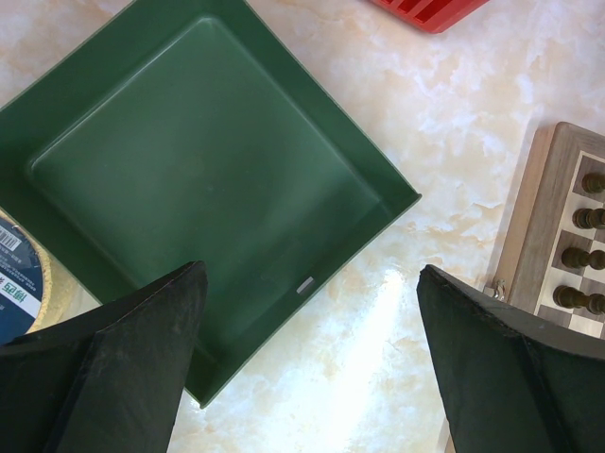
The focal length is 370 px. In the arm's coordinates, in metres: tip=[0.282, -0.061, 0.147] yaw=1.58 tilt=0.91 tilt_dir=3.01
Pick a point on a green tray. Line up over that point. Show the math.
Green tray: at (180, 142)
Going straight down, the gripper lands at: (280, 257)
Offset right in the image ~ -0.073 m
Offset up in the image ~ 0.084 m
Image right, in the arm's axes = (cos(yaw), sin(yaw)) = (cos(1.58), sin(1.58)) = (-0.009, 1.000)
Image up, in the arm's axes = (-sin(yaw), cos(yaw)) = (-1.000, -0.009)
Move = offset right * image right + offset up * image up = -0.073 * (-0.009, 1.000) + 0.084 * (-1.000, -0.009) = (-0.083, -0.074) m
Target = tip + move = (0.282, -0.061) + (-0.083, -0.074) = (0.199, -0.135) m
Length of the move = sqrt((-0.083)**2 + (-0.074)**2) = 0.111 m
Lined up before the move (within 0.02 m)? 0.111 >= 0.02, so no
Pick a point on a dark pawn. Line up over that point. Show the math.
Dark pawn: at (577, 259)
Going straight down, the gripper lands at: (280, 257)
Offset right in the image ~ 0.224 m
Offset up in the image ~ -0.002 m
Image right, in the arm's axes = (cos(yaw), sin(yaw)) = (cos(1.58), sin(1.58)) = (-0.009, 1.000)
Image up, in the arm's axes = (-sin(yaw), cos(yaw)) = (-1.000, -0.009)
Move = offset right * image right + offset up * image up = 0.224 * (-0.009, 1.000) + (-0.002) * (-1.000, -0.009) = (0.000, 0.224) m
Target = tip + move = (0.282, -0.061) + (0.000, 0.224) = (0.282, 0.163) m
Length of the move = sqrt(0.000**2 + 0.224**2) = 0.224 m
Lined up before the move (within 0.02 m)? 0.224 >= 0.02, so no
